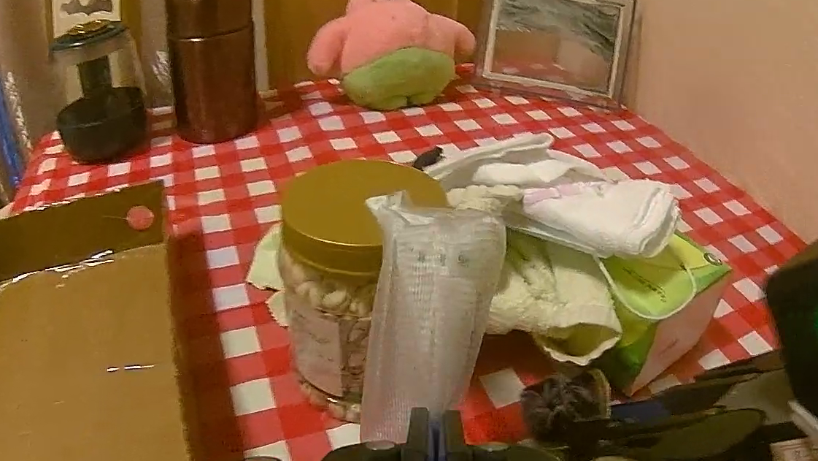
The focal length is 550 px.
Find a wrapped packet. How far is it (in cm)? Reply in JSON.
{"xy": [426, 315], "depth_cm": 15.6}
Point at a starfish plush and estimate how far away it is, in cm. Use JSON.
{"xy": [390, 27], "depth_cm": 63.7}
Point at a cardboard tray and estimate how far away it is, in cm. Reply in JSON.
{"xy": [43, 367], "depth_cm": 33.9}
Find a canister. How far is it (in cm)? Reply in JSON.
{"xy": [211, 60], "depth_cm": 57.0}
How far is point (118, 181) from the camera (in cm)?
55.0
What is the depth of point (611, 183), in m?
0.340
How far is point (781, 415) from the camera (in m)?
0.173
